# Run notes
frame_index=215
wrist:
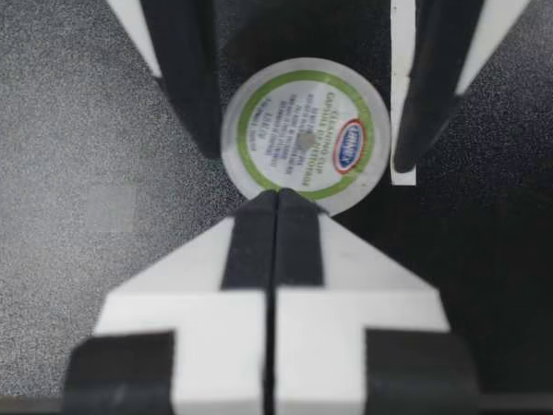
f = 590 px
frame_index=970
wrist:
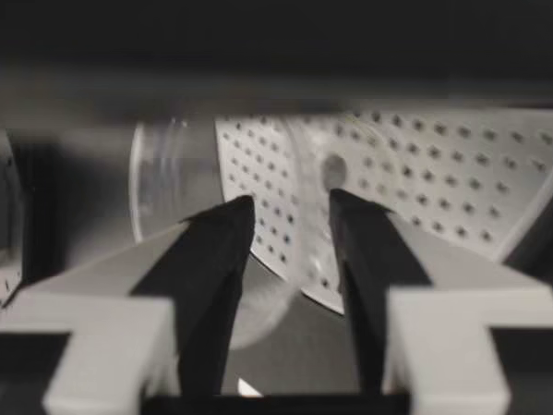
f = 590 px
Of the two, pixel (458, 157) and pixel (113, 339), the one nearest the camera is pixel (113, 339).
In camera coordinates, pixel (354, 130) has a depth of 23.3 centimeters.
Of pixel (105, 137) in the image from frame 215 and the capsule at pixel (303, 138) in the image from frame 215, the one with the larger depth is pixel (105, 137) in the image from frame 215.
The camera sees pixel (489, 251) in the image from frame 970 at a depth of 19.7 centimeters.
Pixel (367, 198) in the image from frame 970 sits 23.2 centimeters from the camera.
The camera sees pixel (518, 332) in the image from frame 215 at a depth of 19.5 centimeters.
